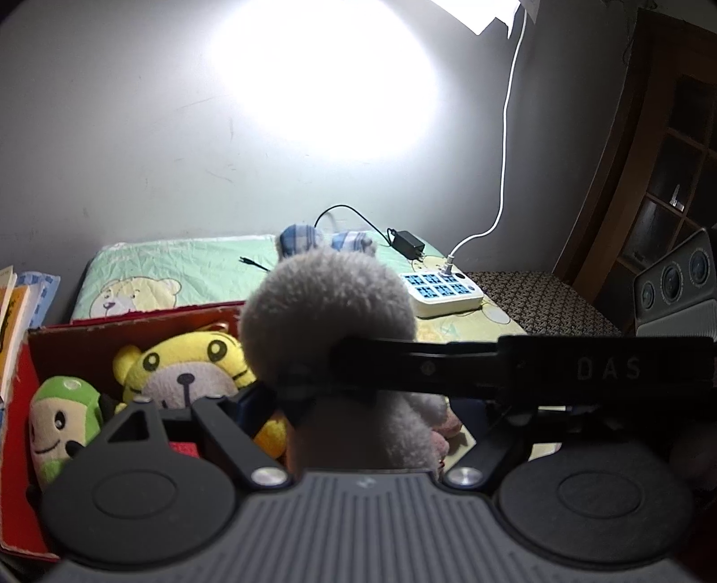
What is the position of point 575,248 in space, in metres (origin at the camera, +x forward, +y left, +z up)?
(1.330, -0.955, 0.229)

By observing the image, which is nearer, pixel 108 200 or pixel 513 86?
pixel 108 200

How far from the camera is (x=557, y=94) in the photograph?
2.689ft

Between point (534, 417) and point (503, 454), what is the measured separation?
21mm

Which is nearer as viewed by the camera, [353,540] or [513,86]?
[353,540]

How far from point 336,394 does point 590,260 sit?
5.445ft

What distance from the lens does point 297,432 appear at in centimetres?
12.3

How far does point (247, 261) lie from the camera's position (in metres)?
0.579

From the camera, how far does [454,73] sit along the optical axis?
2.140 ft

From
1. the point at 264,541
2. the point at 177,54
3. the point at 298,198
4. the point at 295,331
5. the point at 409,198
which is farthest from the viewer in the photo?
the point at 409,198

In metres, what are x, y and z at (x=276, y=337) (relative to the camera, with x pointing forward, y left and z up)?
(0.121, 0.035, -0.015)

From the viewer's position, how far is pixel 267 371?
12.4 centimetres

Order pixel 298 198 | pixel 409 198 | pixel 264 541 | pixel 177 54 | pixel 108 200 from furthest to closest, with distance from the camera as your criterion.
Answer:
1. pixel 409 198
2. pixel 298 198
3. pixel 108 200
4. pixel 177 54
5. pixel 264 541

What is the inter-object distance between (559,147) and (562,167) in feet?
0.330

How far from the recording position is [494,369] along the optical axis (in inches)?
3.51

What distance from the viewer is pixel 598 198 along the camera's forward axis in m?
1.187

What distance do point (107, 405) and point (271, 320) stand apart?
16.7cm

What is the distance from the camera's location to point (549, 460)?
0.060m

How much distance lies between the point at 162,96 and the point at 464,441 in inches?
28.05

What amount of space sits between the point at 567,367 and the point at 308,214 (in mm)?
696

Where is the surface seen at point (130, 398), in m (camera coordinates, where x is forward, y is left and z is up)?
(0.186, 0.172, -0.072)

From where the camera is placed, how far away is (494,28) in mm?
602

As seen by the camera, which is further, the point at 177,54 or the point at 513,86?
the point at 513,86
